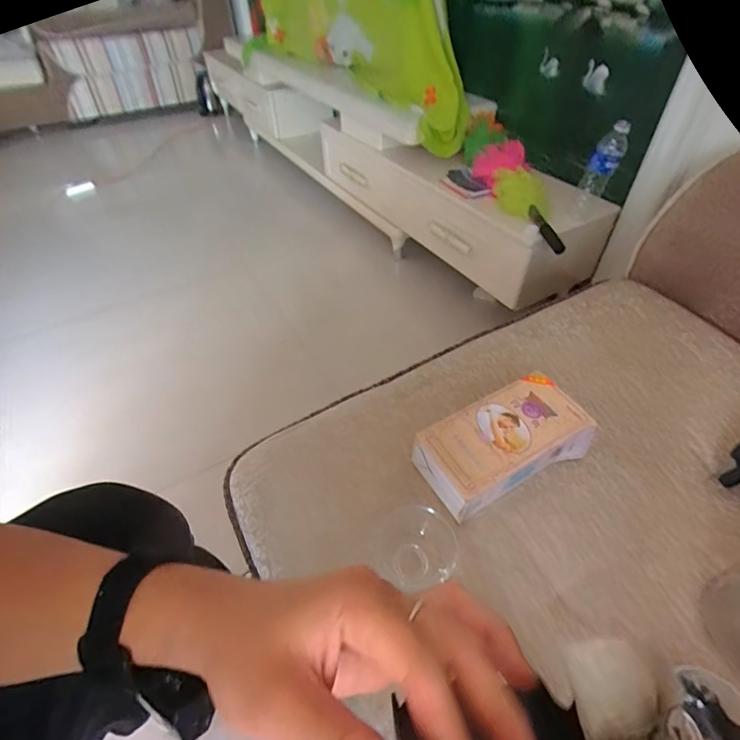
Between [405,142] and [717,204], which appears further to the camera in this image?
[405,142]

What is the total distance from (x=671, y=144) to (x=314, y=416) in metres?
0.988

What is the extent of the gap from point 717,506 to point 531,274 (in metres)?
0.701

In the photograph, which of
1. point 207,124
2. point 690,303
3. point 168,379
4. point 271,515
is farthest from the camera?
point 207,124

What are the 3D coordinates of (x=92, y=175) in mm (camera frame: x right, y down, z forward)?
(-1267, -887, 1961)

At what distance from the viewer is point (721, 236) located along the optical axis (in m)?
0.679

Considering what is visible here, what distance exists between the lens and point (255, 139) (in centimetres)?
214.1

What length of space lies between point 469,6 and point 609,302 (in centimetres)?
103.1

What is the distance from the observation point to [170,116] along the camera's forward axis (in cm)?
238.3

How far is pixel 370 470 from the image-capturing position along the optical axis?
1.713ft

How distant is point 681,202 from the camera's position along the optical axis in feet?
2.378

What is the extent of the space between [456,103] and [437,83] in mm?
94

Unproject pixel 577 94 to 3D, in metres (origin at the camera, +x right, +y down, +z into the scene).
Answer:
(0.518, -0.688, 1.074)

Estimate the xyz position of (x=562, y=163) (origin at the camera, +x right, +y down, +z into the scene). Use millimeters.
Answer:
(517, -557, 1159)

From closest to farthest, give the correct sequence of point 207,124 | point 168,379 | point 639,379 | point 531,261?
point 639,379
point 531,261
point 168,379
point 207,124

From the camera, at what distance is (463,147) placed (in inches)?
49.43

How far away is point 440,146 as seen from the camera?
4.034 feet

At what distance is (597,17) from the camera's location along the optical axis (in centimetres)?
96.8

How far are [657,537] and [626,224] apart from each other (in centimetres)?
90.6

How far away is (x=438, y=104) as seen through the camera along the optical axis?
118.5 cm

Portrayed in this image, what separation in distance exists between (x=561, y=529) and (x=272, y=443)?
361 millimetres

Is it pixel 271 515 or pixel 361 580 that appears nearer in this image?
pixel 361 580

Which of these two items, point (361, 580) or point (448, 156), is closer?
point (361, 580)
